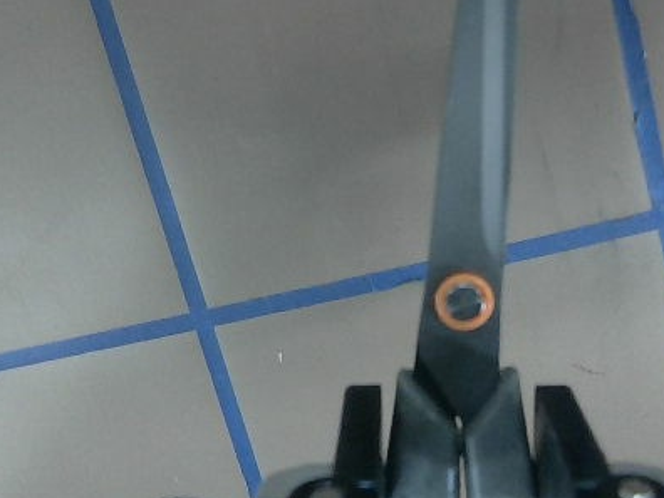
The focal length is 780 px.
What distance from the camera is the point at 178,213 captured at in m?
0.403

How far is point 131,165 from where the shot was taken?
1.313 feet

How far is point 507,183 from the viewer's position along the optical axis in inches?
5.72

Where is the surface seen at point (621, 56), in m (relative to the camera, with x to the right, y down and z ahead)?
(0.134, -0.090, 0.347)

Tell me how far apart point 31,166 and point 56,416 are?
0.449ft

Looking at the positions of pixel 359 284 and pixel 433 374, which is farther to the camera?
pixel 359 284

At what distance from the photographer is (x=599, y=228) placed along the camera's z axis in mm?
368

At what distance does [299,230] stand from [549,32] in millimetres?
155

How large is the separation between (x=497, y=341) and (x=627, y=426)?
0.282 meters

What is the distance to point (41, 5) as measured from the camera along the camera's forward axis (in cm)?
38.9

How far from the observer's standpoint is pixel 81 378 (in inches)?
17.08

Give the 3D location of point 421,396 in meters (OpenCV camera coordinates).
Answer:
(0.017, 0.028, 0.146)

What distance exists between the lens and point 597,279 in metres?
0.373

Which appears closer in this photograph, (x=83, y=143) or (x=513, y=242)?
(x=513, y=242)

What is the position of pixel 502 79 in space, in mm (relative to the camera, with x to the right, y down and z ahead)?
(32, -32, 142)

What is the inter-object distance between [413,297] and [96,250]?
0.544ft

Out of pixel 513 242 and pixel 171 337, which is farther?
pixel 171 337

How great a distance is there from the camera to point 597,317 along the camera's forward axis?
378 mm

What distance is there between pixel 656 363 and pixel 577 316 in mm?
46

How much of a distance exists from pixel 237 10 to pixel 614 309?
9.25 inches

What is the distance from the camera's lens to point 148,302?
0.417 meters

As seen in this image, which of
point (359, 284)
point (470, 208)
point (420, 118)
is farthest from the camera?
point (359, 284)

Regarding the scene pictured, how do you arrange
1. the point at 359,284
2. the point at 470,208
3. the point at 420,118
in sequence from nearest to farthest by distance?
the point at 470,208, the point at 420,118, the point at 359,284
